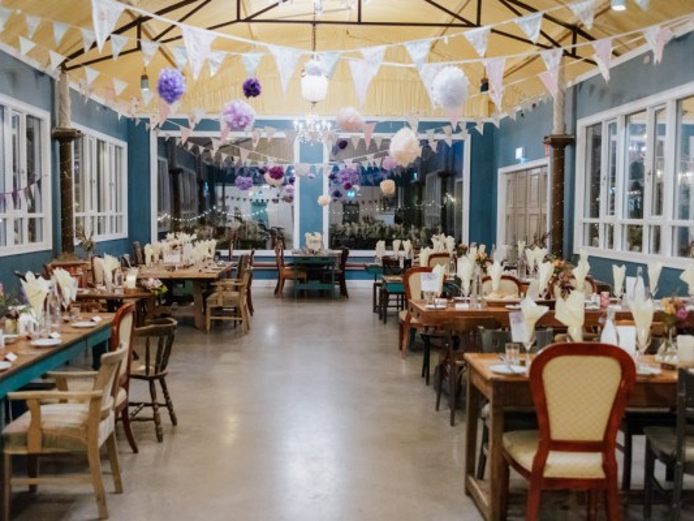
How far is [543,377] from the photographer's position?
3.24m

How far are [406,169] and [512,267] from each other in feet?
17.5

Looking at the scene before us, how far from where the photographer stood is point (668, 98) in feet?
26.9

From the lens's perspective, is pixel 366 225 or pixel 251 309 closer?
pixel 251 309

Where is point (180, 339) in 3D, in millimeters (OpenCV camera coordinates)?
(-2025, 957, 9078)

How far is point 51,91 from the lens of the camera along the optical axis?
10326mm

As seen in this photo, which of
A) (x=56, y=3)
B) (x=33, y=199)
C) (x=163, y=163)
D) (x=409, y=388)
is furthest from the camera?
(x=163, y=163)

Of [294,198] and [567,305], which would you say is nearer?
[567,305]

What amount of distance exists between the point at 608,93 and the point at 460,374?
210 inches

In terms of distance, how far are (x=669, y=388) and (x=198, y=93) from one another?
12552 millimetres

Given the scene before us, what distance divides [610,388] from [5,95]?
7983 millimetres

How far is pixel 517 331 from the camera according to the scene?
3.94 m

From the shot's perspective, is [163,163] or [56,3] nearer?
[56,3]

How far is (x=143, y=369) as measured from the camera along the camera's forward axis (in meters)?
5.27

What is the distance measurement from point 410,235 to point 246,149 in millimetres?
4044

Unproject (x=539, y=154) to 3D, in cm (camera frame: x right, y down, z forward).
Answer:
(318, -175, 1245)

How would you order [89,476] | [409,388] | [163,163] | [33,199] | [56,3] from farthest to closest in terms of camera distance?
[163,163] → [33,199] → [56,3] → [409,388] → [89,476]

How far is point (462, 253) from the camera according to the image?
33.4 ft

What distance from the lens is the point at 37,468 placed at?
13.3 ft

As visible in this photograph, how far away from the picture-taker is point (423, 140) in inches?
638

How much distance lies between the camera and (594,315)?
6.25m

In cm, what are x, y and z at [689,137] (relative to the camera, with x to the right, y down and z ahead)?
(363, -130, 803)

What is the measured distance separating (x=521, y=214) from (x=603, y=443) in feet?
35.5
